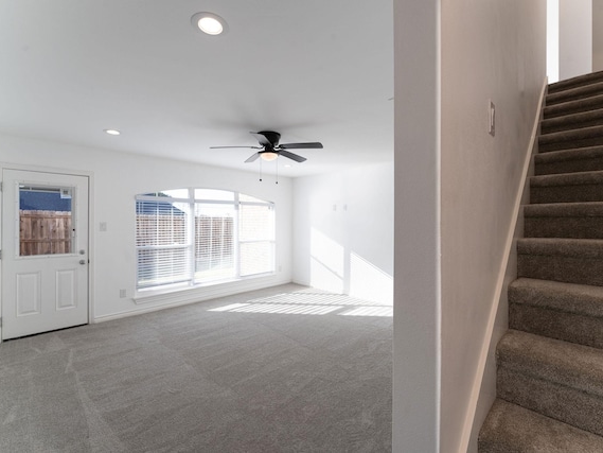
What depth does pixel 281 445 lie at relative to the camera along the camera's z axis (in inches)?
73.0

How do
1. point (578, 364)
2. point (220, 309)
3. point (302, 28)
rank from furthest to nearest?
point (220, 309) > point (302, 28) > point (578, 364)

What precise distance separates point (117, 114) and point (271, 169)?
124 inches

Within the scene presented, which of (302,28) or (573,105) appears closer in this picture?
(302,28)

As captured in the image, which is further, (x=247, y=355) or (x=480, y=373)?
(x=247, y=355)

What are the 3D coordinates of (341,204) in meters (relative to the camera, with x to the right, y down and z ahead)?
(0.82, -0.45, 5.92)

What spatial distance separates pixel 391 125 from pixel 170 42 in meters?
2.31

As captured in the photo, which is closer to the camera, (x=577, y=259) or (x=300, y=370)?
(x=577, y=259)

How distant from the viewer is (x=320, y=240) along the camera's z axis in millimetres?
6353

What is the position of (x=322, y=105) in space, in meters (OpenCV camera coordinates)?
(0.20, -1.11, 2.70)

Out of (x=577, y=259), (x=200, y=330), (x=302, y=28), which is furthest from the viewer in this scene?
(x=200, y=330)

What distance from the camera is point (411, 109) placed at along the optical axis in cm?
75

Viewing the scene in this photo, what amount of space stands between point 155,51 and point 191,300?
431cm

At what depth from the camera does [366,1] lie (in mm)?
1433

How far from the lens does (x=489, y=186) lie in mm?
1133

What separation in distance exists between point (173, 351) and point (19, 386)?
122cm

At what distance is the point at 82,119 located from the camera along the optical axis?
3069mm

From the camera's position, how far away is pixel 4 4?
4.85 ft

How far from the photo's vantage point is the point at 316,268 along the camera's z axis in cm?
644

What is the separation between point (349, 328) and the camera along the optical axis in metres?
3.95

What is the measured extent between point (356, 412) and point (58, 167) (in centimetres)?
457

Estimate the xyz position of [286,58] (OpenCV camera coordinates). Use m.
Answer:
(-0.10, -1.10, 1.94)

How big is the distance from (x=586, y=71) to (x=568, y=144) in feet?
9.92
